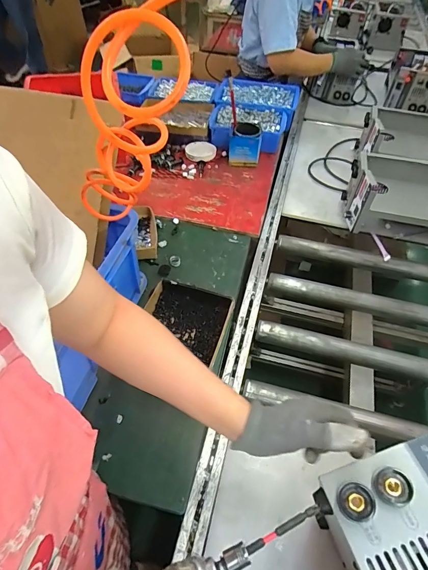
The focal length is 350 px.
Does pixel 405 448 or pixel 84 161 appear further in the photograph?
pixel 84 161

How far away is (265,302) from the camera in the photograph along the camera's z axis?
115.1 cm

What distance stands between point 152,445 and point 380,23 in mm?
2175

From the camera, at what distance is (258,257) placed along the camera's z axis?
2.968 feet

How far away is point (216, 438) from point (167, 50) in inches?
87.86

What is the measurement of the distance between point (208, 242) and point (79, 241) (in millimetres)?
591

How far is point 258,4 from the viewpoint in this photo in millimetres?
1157

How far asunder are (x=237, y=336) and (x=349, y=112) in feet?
3.92

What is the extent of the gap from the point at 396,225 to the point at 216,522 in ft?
2.76

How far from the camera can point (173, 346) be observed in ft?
1.34

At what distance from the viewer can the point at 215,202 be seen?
1.00 metres

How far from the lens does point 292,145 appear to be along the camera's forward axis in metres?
1.27

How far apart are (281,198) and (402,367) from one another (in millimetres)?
575

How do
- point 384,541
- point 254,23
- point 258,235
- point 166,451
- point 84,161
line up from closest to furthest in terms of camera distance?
1. point 384,541
2. point 166,451
3. point 84,161
4. point 258,235
5. point 254,23

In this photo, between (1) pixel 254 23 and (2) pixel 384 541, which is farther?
(1) pixel 254 23

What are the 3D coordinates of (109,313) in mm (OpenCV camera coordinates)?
(-119, 32, 392)

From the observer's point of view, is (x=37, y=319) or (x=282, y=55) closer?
(x=37, y=319)

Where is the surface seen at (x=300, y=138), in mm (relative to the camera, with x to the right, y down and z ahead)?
(332, -563, 1329)

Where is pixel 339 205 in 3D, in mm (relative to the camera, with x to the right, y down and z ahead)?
(369, -236, 1022)

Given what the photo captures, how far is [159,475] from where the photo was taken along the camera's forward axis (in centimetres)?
57.3

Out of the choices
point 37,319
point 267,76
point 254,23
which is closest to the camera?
point 37,319

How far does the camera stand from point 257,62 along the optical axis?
1357mm

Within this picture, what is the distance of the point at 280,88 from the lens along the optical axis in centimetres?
128.8
